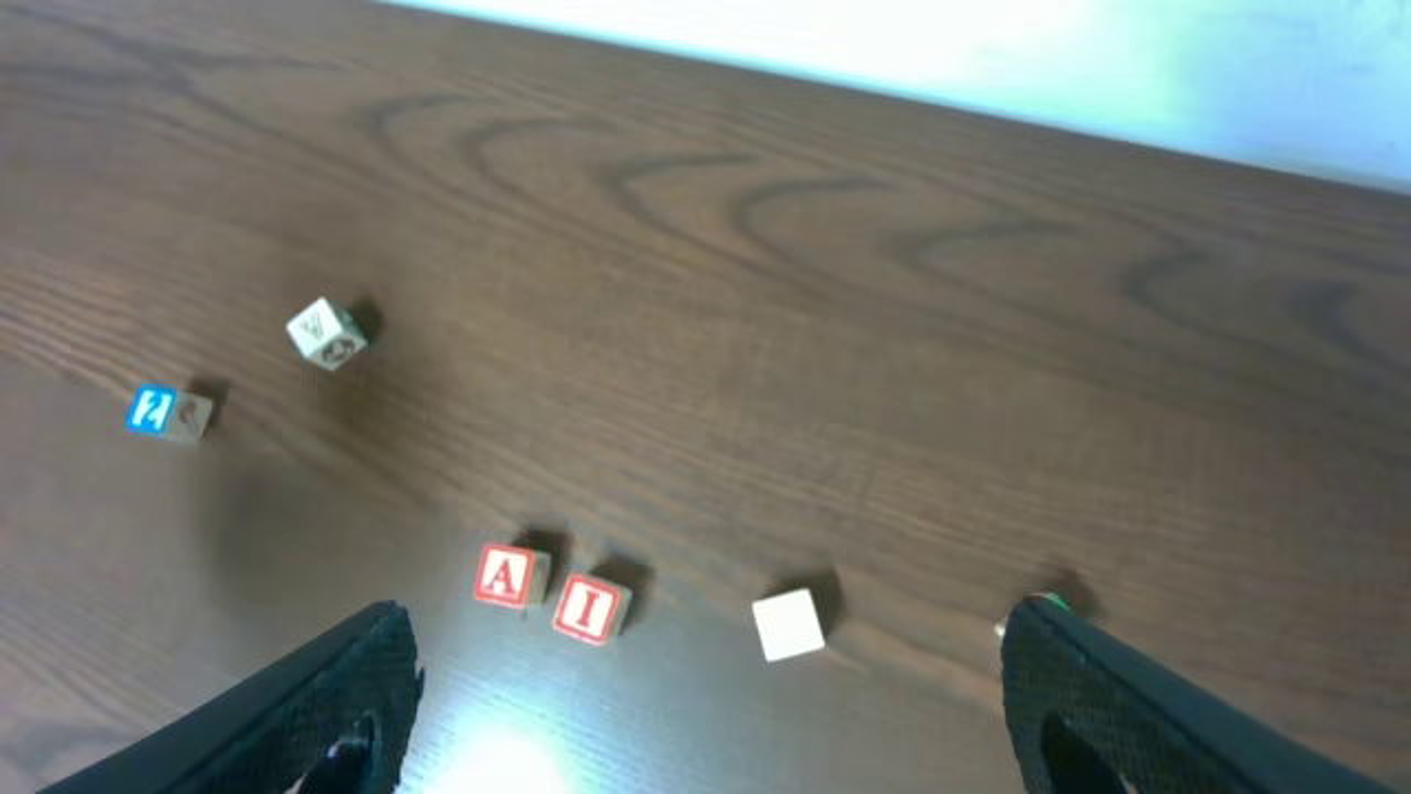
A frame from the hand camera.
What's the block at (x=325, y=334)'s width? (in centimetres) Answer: roughly 3.8 cm
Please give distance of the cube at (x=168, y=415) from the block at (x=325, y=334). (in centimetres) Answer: roughly 11.4 cm
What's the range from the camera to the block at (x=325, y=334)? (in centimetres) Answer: About 45.2 cm from the camera.
